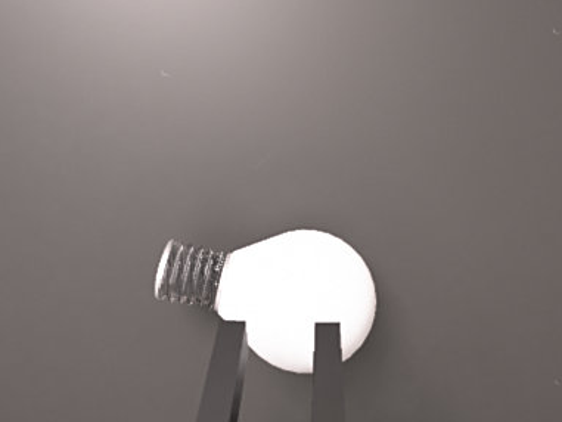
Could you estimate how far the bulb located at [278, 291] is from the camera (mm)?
182 mm
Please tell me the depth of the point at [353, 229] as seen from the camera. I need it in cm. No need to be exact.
23 cm
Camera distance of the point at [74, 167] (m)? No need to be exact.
0.23 m
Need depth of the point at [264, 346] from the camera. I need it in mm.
188 mm
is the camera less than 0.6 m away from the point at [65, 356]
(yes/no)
yes
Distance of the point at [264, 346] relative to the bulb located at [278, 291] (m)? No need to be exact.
0.02 m
